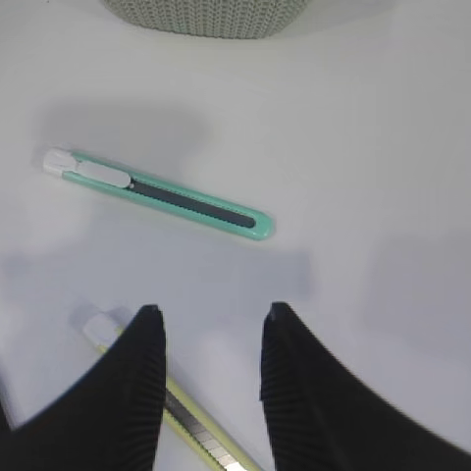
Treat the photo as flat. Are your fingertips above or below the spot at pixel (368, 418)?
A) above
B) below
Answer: A
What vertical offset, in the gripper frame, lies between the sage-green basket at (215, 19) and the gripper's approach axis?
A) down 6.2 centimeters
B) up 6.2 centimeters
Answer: B
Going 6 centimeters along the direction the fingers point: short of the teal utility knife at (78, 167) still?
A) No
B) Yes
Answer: B
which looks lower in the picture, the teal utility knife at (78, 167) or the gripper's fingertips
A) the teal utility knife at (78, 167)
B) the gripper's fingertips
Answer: B
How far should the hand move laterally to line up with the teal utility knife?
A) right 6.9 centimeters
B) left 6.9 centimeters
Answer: B
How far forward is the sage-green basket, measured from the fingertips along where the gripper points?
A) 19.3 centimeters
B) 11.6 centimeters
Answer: A
